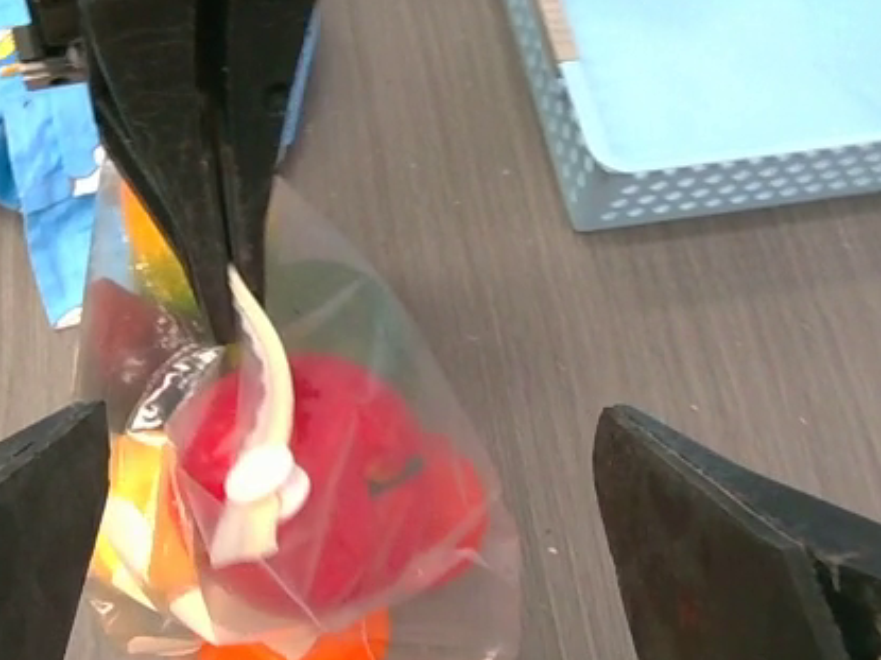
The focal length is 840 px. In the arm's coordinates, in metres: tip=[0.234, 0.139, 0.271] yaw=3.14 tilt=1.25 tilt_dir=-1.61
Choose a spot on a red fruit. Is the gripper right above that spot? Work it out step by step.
Red fruit: pixel (398, 495)
Where the gripper would land: (320, 506)
Error right in the image ≈ 0.025 m
Error up in the image ≈ 0.008 m
Image right, in the arm's axes = (cos(yaw), sin(yaw)) = (cos(3.14), sin(3.14)) = (-1.000, 0.002)
Image up, in the arm's axes = (-sin(yaw), cos(yaw)) = (-0.002, -1.000)
Move = error right × image right + error up × image up = 0.025 × (-1.000, 0.002) + 0.008 × (-0.002, -1.000) = (-0.025, -0.008) m
Target = tip + move = (0.234, 0.139) + (-0.025, -0.008) = (0.209, 0.131) m
Distance to move = √((-0.025)² + (-0.008)²) = 0.026 m
Lined up (within 0.02 m)? 0.026 ≥ 0.02, so no
